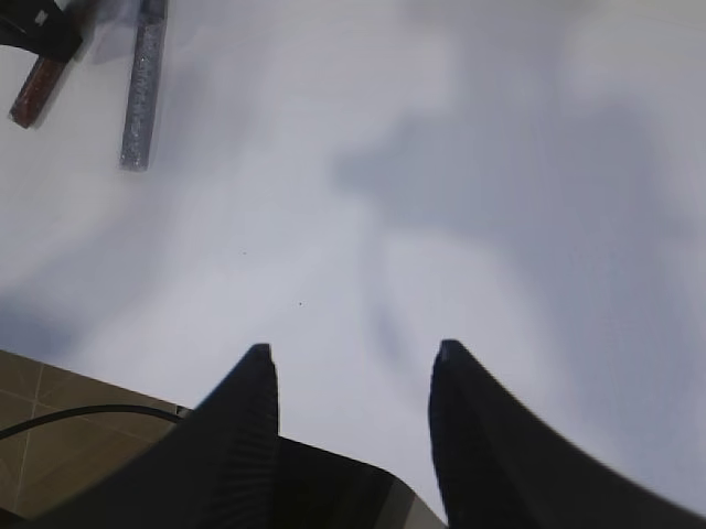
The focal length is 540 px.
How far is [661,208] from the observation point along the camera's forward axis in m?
0.29

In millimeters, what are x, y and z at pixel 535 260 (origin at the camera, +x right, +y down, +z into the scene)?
(101, 10, 304)

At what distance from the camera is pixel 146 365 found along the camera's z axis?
352 millimetres

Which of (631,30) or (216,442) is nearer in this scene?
(216,442)

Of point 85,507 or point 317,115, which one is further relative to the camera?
point 317,115

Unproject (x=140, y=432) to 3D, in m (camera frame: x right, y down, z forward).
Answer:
(-0.467, 0.413, 1.186)

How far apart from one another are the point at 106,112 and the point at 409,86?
20.4 cm

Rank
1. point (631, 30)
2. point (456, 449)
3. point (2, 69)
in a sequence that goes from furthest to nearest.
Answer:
point (2, 69) → point (631, 30) → point (456, 449)

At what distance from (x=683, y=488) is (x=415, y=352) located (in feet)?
0.50

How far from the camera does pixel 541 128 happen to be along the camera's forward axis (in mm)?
306

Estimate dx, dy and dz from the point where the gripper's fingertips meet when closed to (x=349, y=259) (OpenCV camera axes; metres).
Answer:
(-0.003, -0.015, 0.205)

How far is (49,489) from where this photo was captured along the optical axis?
1.23 metres

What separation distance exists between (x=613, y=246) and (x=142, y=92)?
0.30 meters

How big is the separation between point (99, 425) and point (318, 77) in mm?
1145

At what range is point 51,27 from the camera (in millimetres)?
338

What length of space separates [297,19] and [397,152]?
0.351 feet

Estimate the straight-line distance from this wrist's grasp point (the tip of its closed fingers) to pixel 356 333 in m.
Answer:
0.20

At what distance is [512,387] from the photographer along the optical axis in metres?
0.30

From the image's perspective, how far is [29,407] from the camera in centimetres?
118.3

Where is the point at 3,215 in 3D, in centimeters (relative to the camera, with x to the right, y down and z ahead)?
(-24.5, -1.9, 38.0)

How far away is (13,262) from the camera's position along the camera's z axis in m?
0.38

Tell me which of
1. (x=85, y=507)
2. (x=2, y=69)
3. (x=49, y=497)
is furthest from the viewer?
(x=49, y=497)

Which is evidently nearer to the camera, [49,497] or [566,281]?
[566,281]

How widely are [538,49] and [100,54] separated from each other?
0.28 meters

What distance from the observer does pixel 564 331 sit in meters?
0.30

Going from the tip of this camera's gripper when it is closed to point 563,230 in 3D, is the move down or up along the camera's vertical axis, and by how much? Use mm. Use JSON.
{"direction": "up", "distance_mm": 32}

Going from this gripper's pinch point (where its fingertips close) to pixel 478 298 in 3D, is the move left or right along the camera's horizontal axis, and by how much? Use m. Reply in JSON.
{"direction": "right", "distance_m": 0.071}
